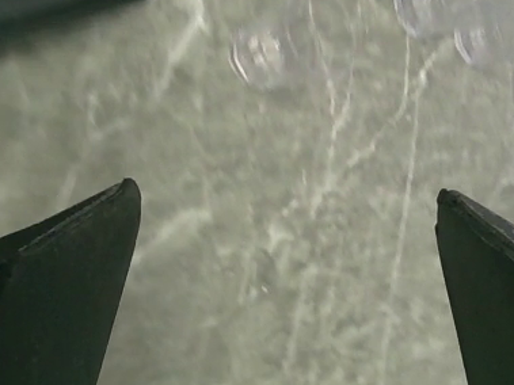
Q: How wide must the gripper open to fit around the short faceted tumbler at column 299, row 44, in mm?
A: 70 millimetres
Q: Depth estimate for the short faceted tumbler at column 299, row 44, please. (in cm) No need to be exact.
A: 43 centimetres
